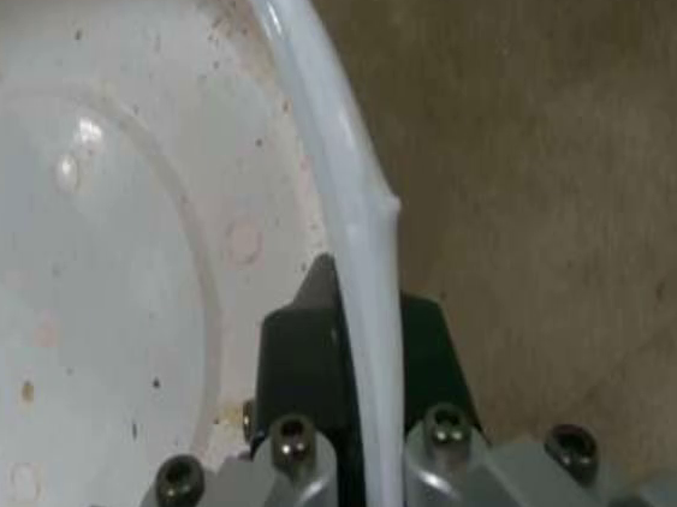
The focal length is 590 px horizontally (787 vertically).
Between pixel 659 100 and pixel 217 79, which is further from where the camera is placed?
pixel 659 100

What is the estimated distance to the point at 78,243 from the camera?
188mm

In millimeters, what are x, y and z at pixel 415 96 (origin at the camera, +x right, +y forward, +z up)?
(81, 635, 126)

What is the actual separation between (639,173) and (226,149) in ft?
1.694

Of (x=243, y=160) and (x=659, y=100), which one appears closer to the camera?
(x=243, y=160)

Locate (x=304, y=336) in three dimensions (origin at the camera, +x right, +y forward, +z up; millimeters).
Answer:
(-7, 117, -12)

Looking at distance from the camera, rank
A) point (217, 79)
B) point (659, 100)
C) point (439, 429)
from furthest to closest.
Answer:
point (659, 100)
point (217, 79)
point (439, 429)

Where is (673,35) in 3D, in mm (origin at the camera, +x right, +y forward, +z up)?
(307, 563, 151)

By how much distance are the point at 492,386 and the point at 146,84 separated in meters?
0.525

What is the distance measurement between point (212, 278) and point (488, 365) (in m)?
0.499

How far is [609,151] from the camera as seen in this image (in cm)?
58.7

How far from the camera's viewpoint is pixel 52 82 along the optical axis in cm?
18.5

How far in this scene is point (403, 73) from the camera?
0.638 m

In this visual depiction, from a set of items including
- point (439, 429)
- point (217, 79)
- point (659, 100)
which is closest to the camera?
point (439, 429)

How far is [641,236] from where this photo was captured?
588 millimetres

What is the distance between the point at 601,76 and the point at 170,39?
512mm

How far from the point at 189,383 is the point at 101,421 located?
1.30 inches

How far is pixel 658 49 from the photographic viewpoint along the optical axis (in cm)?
56.7

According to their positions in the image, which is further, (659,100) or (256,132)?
(659,100)

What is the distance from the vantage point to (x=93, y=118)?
18.5 centimetres

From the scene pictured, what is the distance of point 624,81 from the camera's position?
0.577 meters

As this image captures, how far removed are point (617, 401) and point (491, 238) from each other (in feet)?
0.563

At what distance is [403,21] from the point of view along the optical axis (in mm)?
633
